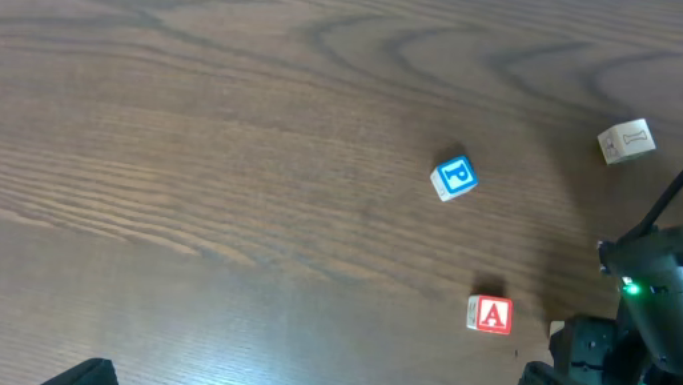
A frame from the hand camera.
Someone told to hand over the left one of the block at 626,143 and the cube at 490,309, as seen in this photo, gives the block at 626,143. Was that wrong?
yes
Is the block at 626,143's pixel column index in the image higher than the cube at 490,309's?
yes
